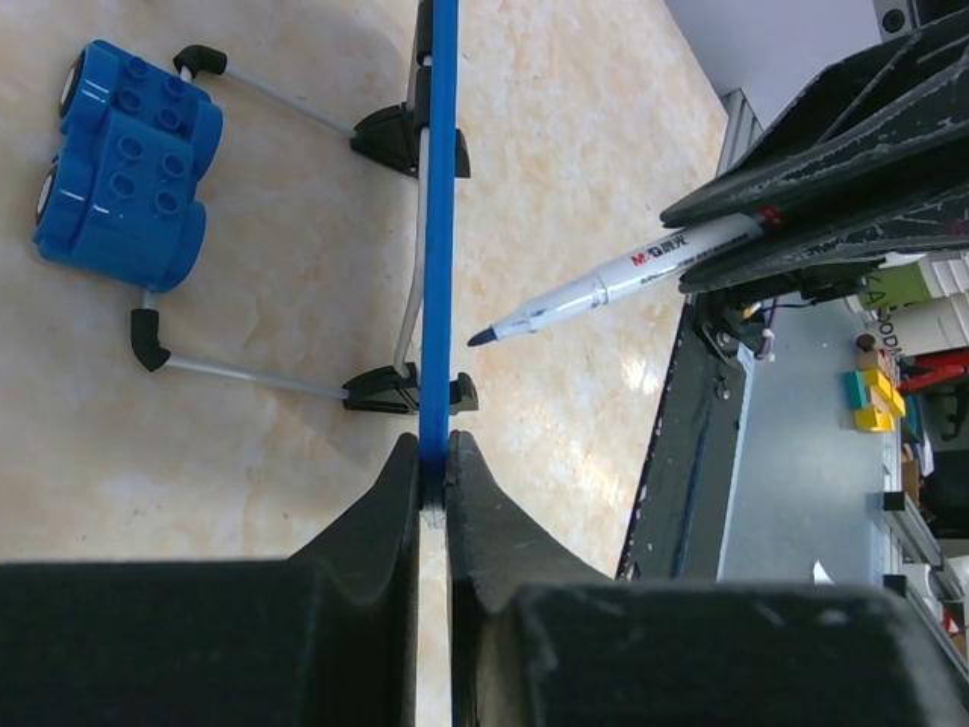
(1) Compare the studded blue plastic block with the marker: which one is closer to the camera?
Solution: the marker
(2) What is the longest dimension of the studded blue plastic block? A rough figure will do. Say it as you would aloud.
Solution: three inches
